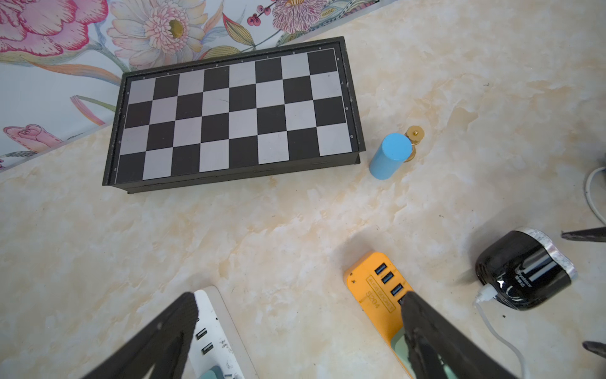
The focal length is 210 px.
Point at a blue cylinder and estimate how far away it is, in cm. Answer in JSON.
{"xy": [394, 152], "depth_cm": 21.2}
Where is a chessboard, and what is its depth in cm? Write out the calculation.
Location: (255, 113)
Endpoints: (112, 133), (354, 99)
Size in pixels = sqrt((354 - 112)^2 + (133 - 99)^2) = 244 px
Actual size: about 31.1 cm
Distance = focal length * actual size / size in pixels = 210 * 31.1 / 244 = 26.8 cm
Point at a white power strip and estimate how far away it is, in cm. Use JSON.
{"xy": [217, 349], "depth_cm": 20.9}
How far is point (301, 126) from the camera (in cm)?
25.4
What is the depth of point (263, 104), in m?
0.267
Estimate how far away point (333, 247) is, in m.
0.248
